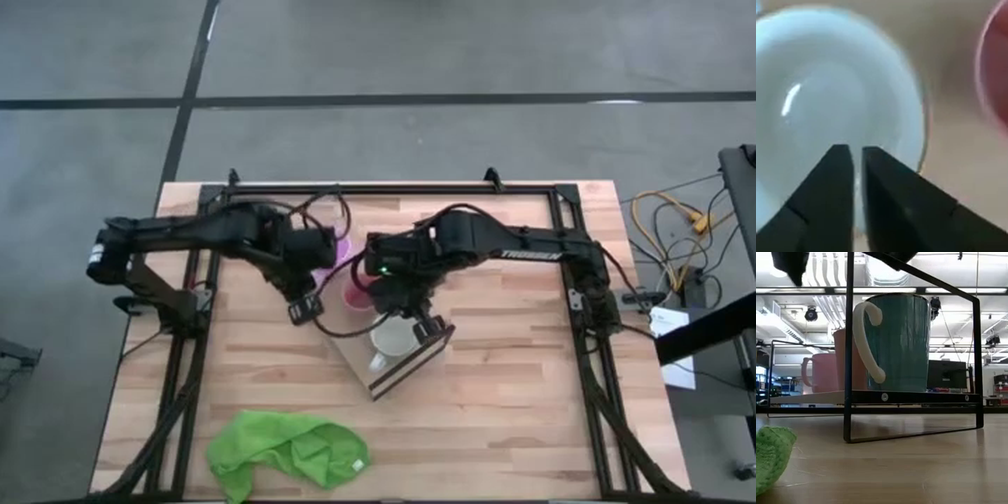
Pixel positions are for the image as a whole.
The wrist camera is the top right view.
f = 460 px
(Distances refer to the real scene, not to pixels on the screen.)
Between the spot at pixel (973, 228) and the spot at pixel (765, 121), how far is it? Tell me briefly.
Estimated: 13.1 centimetres.

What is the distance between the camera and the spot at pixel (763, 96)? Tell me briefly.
About 18.3 centimetres from the camera.

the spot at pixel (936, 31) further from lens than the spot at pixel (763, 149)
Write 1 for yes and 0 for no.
1

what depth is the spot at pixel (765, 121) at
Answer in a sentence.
That's 18.6 centimetres.

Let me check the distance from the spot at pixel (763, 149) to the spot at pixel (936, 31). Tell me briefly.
About 16.1 centimetres apart.

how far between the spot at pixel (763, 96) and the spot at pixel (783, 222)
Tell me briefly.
Somewhere around 12.3 centimetres.

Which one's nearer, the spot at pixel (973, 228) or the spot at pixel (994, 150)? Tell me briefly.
the spot at pixel (973, 228)

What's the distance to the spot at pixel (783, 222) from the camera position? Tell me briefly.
About 6.8 centimetres.

